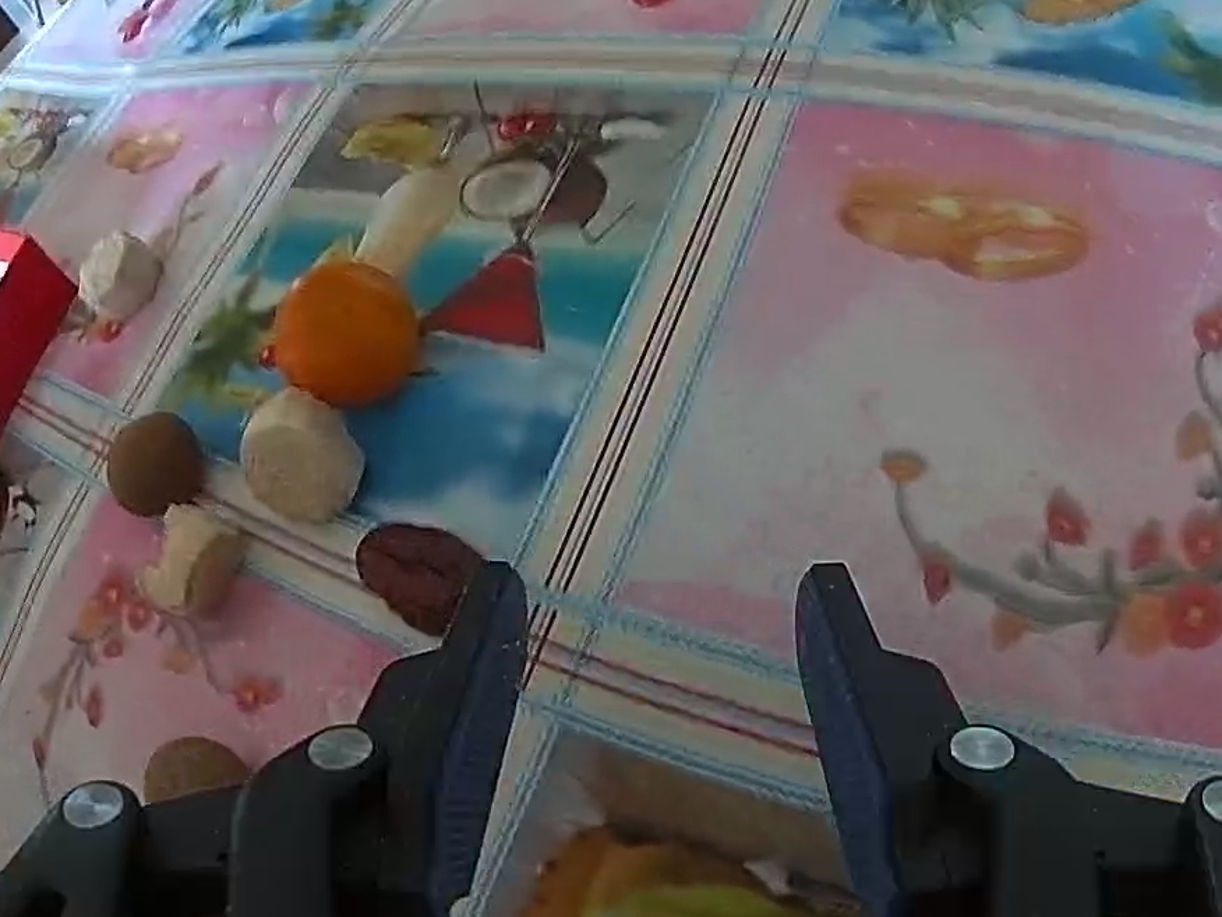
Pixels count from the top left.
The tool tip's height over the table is 0.018 meters.
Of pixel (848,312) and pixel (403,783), pixel (403,783) is higher.
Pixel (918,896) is 0.061 meters above the table.
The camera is 0.144 meters above the table.
